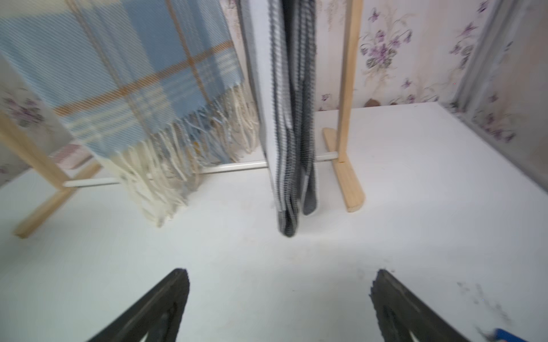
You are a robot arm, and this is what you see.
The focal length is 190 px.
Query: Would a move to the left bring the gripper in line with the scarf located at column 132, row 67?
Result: yep
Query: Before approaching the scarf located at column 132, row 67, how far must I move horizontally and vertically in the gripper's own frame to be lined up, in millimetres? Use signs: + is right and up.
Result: (-187, 89)
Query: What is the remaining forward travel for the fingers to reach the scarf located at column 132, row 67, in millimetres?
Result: 211
